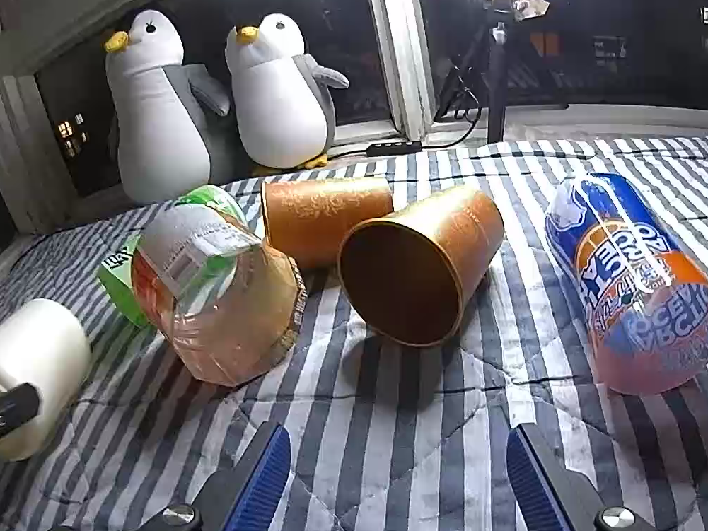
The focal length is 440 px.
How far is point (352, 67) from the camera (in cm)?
53.8
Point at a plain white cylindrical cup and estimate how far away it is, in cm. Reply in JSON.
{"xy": [39, 345], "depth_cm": 19.1}
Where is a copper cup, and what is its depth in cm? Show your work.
Location: (310, 217)
Edge pixels: (326, 179), (330, 266)
Size in the image = √((330 - 326)² + (266 - 179)²) = 87 px
Actual size ≈ 5.8 cm
Distance = focal length × actual size / size in the image = 440 × 5.8 / 87 = 29.3 cm
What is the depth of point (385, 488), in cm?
17.1
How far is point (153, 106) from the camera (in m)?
0.444
